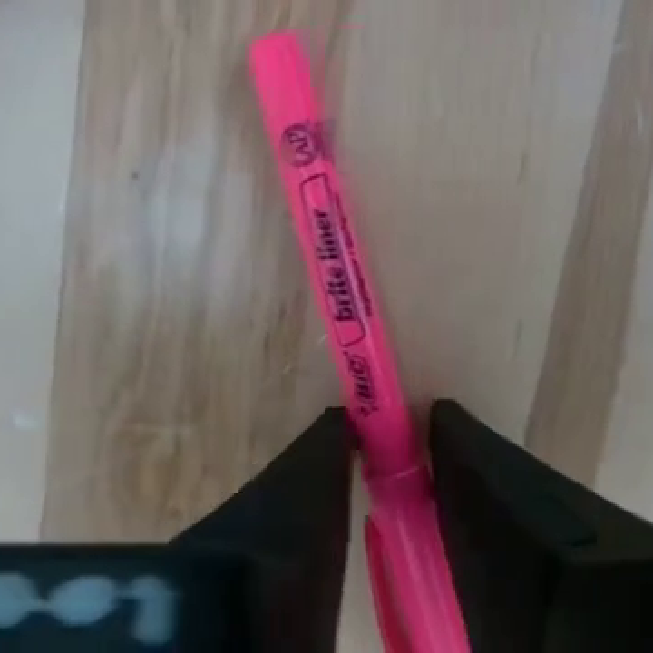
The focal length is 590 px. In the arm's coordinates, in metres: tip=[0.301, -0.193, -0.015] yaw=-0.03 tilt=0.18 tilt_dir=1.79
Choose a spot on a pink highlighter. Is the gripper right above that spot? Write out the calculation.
Pink highlighter: pixel (334, 309)
Going straight down, the gripper lands at: (397, 435)
Error right in the image: about -0.011 m
Error up in the image: about 0.026 m
Image right, in the arm's axes = (cos(yaw), sin(yaw)) = (cos(-0.03), sin(-0.03)) = (1.000, -0.030)
Image up, in the arm's axes = (-sin(yaw), cos(yaw)) = (0.030, 1.000)
Move = error right * image right + error up * image up = -0.011 * (1.000, -0.030) + 0.026 * (0.030, 1.000) = (-0.010, 0.026) m
New position = tip + move = (0.301, -0.193) + (-0.010, 0.026) = (0.291, -0.167) m
Length of the move = sqrt((-0.010)^2 + 0.026^2) = 0.028 m
Lined up (within 0.02 m)? 0.028 >= 0.02, so no
